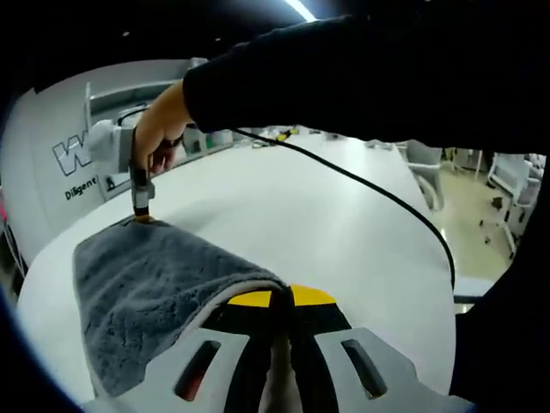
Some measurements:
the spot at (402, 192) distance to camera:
25.5cm
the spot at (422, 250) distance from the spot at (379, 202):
11.6cm
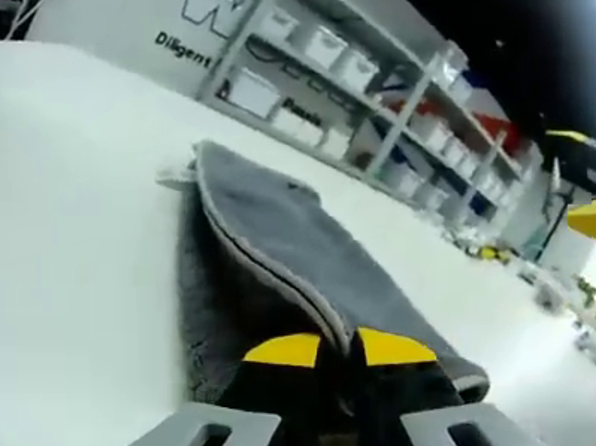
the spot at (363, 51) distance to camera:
254.7cm
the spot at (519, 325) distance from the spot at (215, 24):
261.5cm
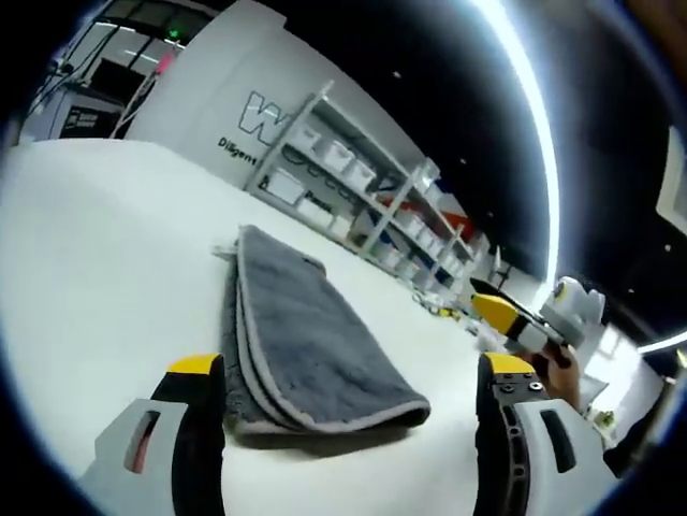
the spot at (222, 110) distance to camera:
178.2cm
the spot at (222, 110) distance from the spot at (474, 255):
526.9cm
